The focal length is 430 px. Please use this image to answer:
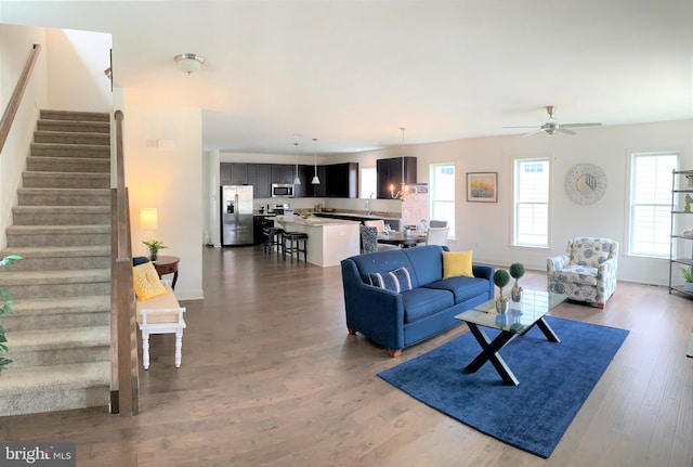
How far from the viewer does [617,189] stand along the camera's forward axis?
22.9ft

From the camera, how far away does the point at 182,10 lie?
2.69m

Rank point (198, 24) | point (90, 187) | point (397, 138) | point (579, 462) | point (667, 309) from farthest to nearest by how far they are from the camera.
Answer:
point (397, 138)
point (667, 309)
point (90, 187)
point (198, 24)
point (579, 462)

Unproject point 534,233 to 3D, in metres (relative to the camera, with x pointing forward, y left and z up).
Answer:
(8.12, -3.56, 0.00)

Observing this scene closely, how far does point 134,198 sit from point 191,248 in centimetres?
94

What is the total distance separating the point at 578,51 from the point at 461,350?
2.75m

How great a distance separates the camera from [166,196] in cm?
562

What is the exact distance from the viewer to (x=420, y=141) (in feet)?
30.1

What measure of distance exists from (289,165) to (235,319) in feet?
27.1

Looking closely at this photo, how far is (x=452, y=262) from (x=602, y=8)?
10.6ft

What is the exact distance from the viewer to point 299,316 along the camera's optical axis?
5.17 metres

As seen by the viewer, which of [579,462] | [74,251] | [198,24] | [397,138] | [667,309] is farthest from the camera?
[397,138]

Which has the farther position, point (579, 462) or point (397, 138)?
point (397, 138)

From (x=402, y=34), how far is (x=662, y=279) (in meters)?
6.22

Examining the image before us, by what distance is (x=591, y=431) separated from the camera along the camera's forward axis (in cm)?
272

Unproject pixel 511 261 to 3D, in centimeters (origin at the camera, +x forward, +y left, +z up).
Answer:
(839, -324, -55)

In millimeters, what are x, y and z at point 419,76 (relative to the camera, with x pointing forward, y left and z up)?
(4105, -701, 1505)

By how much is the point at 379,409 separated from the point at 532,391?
120 cm

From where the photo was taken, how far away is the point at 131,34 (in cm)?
305

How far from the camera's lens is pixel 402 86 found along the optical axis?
448cm

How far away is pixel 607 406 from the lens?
304cm

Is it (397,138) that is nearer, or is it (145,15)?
(145,15)
